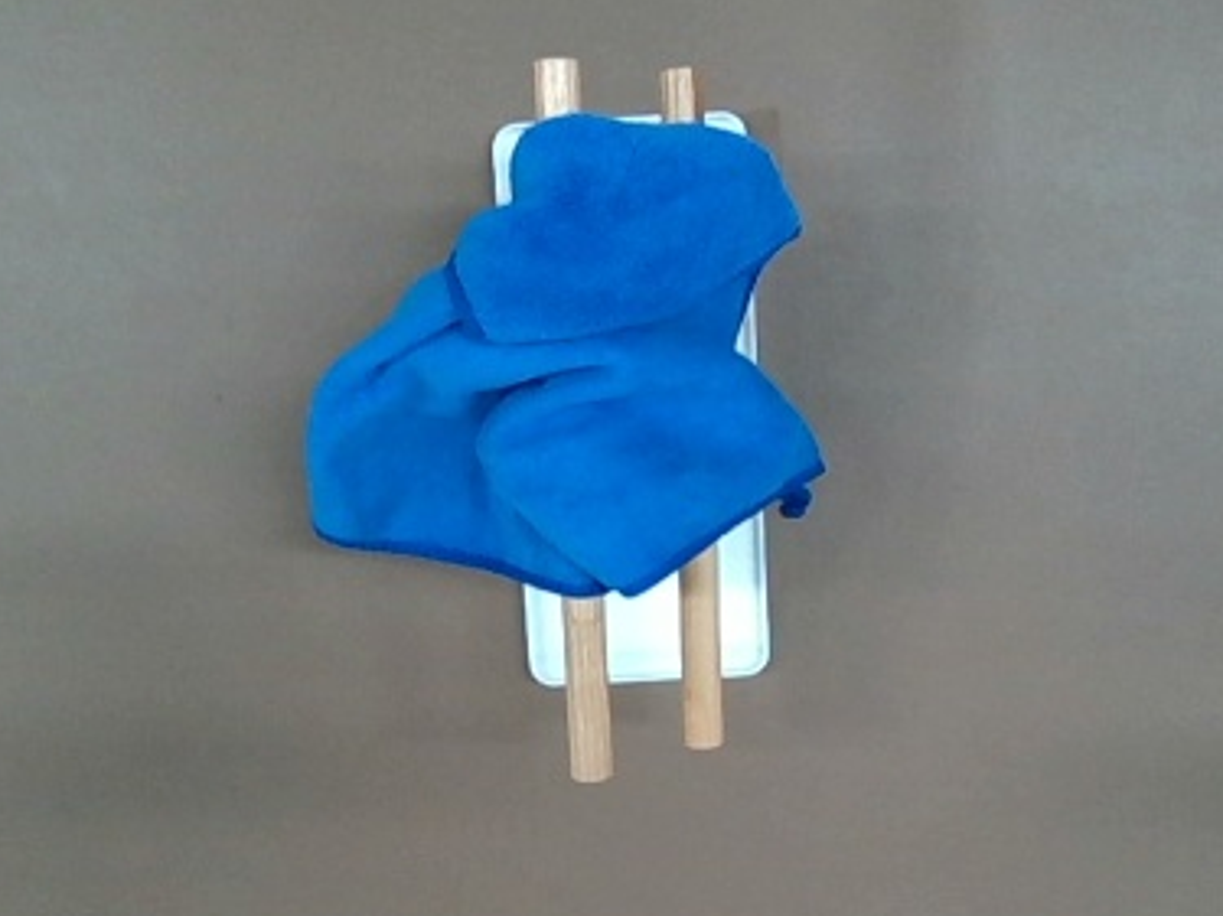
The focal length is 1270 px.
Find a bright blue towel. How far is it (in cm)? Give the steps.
Position in the image: (565, 399)
Endpoints: (565, 118), (565, 594)
Span in the image = 594 - 118 = 476 px
True span ≈ 15.2 cm
Depth = focal length · true span / span in the image = 1270 · 15.2 / 476 = 40.6 cm
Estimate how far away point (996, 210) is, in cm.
53.0
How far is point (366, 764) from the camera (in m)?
0.570
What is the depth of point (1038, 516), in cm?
55.1
